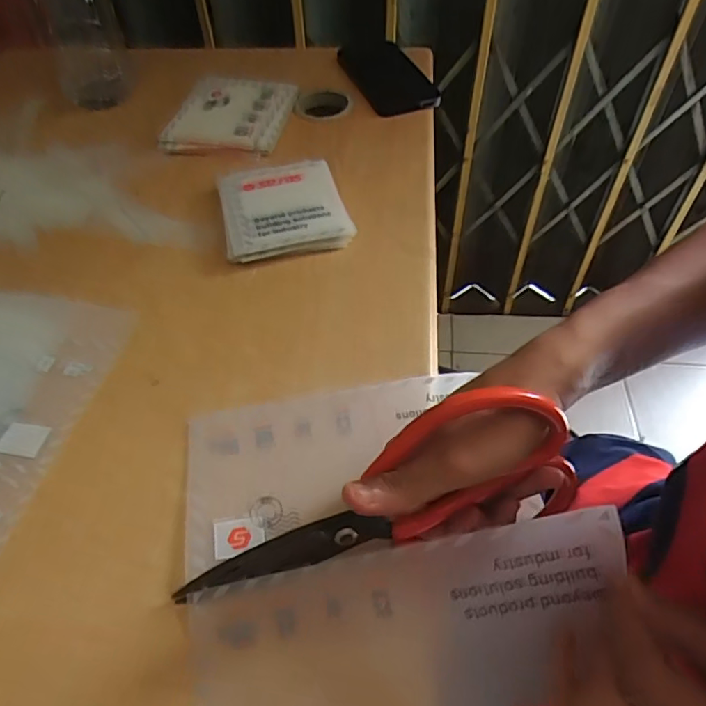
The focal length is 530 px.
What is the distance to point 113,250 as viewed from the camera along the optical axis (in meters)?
0.46

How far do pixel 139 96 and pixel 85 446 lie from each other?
43.4cm

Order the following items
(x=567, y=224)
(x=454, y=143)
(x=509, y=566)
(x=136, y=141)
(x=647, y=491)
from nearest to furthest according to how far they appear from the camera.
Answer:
1. (x=509, y=566)
2. (x=647, y=491)
3. (x=136, y=141)
4. (x=454, y=143)
5. (x=567, y=224)

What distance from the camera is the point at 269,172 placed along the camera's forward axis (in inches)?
19.49

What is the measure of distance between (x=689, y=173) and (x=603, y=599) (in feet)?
3.69

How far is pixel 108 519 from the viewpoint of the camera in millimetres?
306

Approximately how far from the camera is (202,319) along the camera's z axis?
40.4 centimetres

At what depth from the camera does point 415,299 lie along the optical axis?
0.41m

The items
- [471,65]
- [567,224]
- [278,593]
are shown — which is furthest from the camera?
[567,224]

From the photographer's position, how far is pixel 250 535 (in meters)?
0.30

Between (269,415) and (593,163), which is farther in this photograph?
(593,163)

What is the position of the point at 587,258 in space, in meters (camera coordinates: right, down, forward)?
(0.560, -0.225, 1.262)

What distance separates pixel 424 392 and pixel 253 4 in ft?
2.67

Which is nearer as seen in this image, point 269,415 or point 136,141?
point 269,415

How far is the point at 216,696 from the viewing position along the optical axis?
0.25 m

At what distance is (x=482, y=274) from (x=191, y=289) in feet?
3.60

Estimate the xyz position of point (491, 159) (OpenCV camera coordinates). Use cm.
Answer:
(27.9, -39.0, 106.9)

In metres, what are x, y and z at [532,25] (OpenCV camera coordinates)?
(0.340, -0.619, 1.001)

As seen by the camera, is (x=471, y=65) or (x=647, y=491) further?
(x=471, y=65)

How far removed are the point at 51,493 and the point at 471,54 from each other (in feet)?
3.02

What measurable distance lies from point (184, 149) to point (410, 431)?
0.42 meters

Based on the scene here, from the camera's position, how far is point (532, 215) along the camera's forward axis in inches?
46.05

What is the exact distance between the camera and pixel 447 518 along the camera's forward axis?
0.28 m
